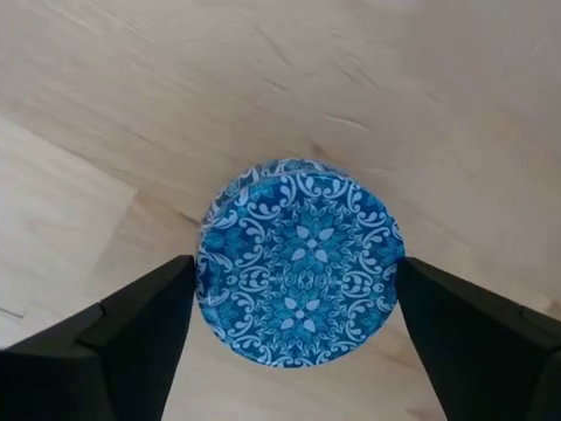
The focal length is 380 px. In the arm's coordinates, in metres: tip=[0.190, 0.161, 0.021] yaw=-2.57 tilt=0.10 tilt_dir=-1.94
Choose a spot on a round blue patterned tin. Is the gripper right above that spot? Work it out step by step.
Round blue patterned tin: at (298, 263)
Spot straight below the gripper: (300, 272)
Gap right in the picture ≈ -0.001 m
Gap up in the picture ≈ 0.006 m
Picture right, in the arm's axes = (cos(yaw), sin(yaw)) = (cos(-2.57), sin(-2.57)) = (-0.841, -0.541)
Picture up, in the arm's axes = (-sin(yaw), cos(yaw)) = (0.541, -0.841)
Move = gap right × picture right + gap up × picture up = -0.001 × (-0.841, -0.541) + 0.006 × (0.541, -0.841) = (0.004, -0.005) m
Target = tip + move = (0.190, 0.161) + (0.004, -0.005) = (0.194, 0.156) m
Length of the move = √(0.004² + (-0.005)²) = 0.006 m
Lined up (within 0.02 m)? 0.006 < 0.02, so yes
